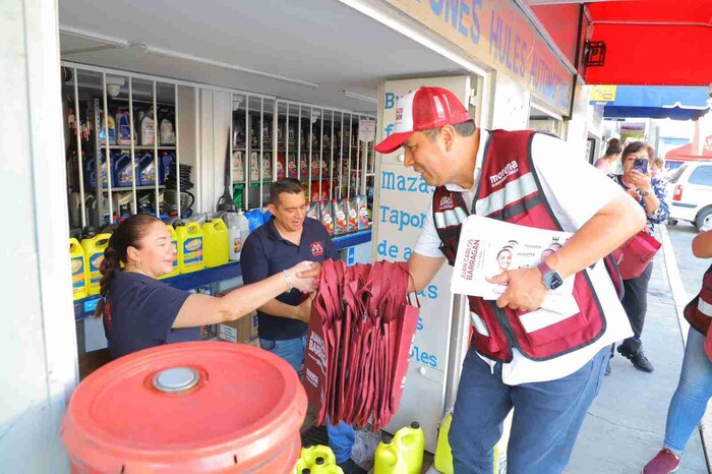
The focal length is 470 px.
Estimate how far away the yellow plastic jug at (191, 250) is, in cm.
359.0
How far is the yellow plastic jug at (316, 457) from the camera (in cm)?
232.4
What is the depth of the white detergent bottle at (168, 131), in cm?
437.1
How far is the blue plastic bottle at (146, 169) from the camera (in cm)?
434.4
